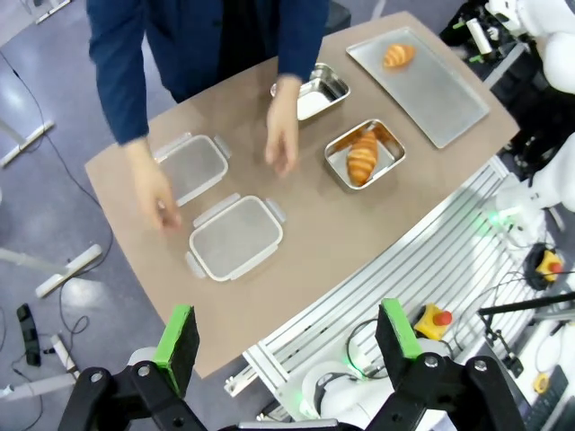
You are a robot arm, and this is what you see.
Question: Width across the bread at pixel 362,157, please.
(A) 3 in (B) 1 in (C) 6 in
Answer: A

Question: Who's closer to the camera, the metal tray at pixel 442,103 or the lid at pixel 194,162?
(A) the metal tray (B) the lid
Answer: B

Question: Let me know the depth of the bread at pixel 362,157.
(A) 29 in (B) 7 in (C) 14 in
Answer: A

